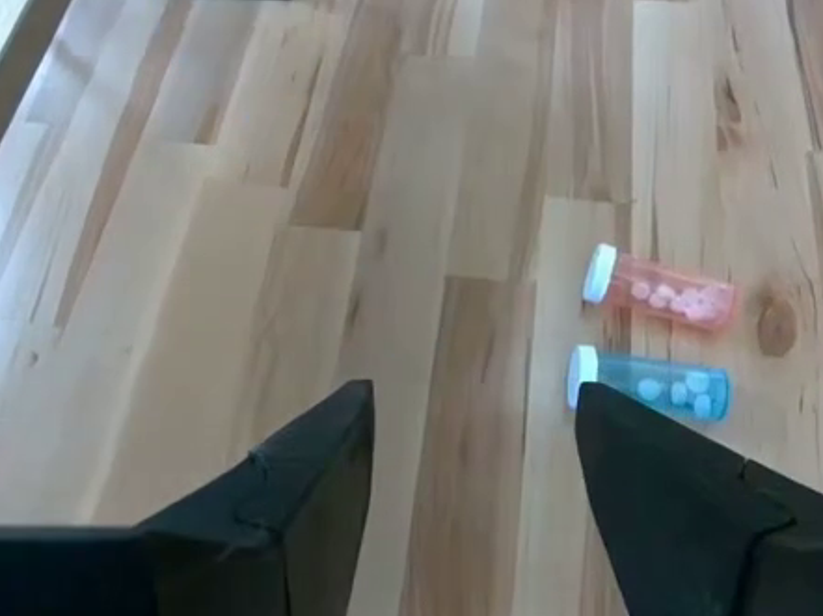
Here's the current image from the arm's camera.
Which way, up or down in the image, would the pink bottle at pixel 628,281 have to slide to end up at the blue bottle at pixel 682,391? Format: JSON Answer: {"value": "down"}
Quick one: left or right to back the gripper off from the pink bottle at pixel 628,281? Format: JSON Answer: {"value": "left"}
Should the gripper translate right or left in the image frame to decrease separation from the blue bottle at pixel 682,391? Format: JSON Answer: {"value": "right"}
